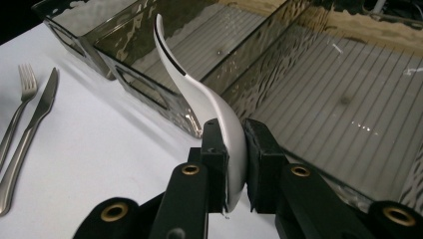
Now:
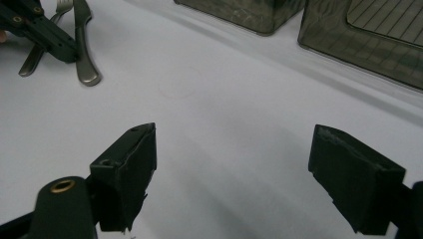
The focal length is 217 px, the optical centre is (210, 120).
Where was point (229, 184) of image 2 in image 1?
out of view
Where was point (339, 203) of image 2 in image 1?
on the gripper
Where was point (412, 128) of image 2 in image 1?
out of view
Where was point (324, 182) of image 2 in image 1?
on the gripper
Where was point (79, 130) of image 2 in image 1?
out of view
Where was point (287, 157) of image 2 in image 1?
out of view
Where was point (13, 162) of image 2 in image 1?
out of view
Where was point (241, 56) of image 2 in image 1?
[176, 164]
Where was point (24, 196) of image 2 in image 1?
out of view
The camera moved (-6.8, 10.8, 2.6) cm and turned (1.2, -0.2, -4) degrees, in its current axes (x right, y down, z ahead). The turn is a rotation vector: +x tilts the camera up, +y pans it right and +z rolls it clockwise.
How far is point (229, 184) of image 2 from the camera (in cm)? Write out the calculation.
In image 1: out of view, so can't triangulate
Estimated depth ≈ 13.3 cm
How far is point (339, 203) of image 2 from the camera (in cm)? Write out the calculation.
In image 1: it moves with the camera, so can't triangulate
Estimated depth ≈ 7.9 cm
